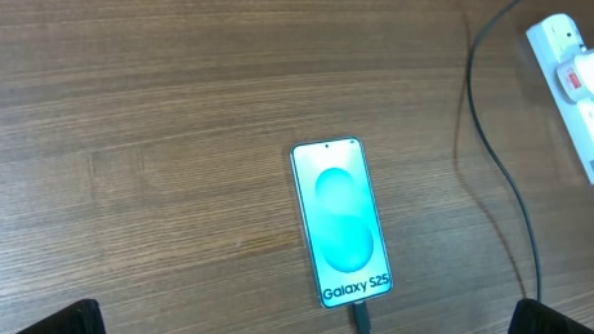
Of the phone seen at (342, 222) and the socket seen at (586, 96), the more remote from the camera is the socket.
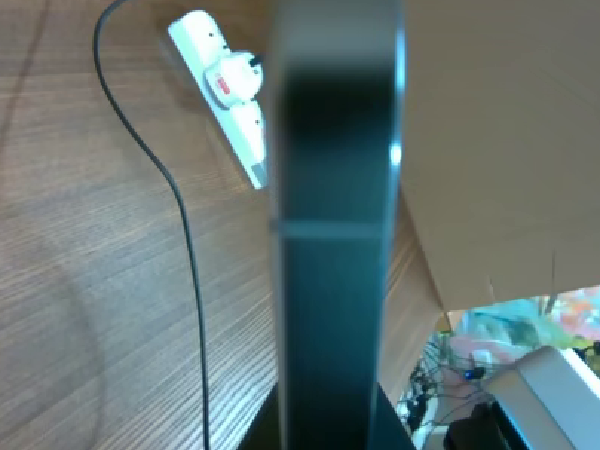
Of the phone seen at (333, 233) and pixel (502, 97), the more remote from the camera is pixel (502, 97).
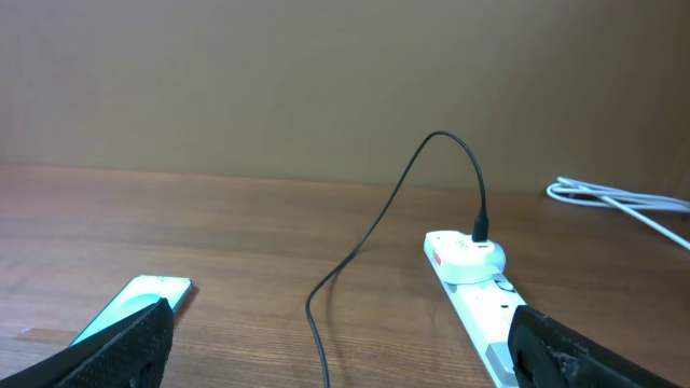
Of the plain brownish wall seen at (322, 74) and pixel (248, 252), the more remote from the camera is the plain brownish wall seen at (322, 74).
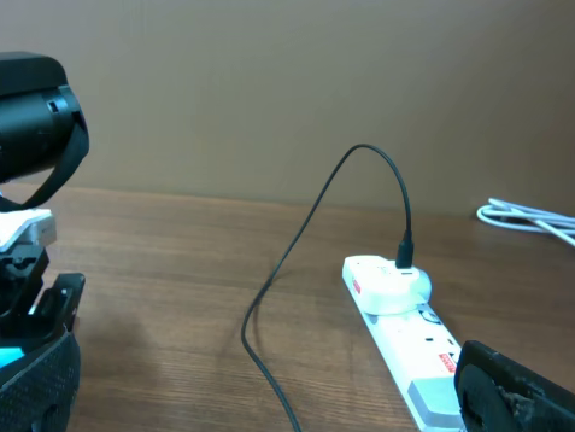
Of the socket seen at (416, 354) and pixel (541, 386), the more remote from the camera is the socket seen at (416, 354).
